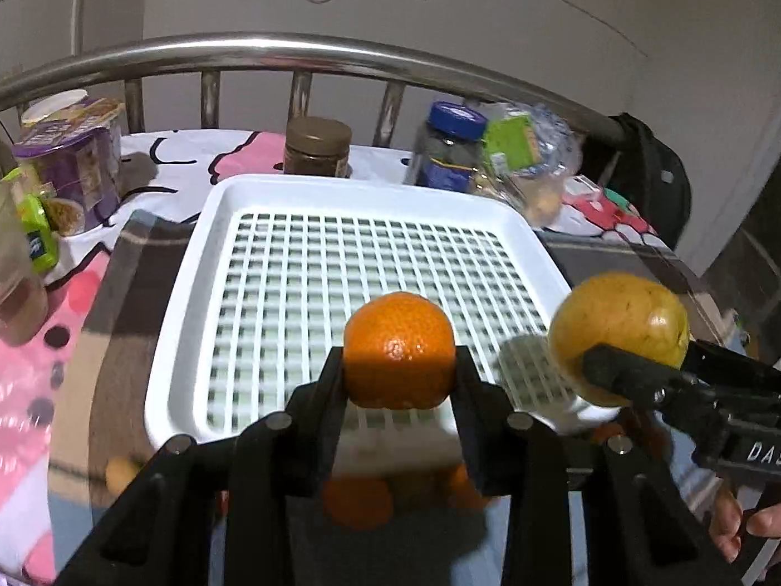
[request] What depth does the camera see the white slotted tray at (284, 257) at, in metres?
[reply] 0.263 metres or so.
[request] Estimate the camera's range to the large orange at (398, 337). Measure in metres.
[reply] 0.101 metres or so.
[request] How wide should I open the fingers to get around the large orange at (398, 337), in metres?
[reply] About 0.035 metres across.
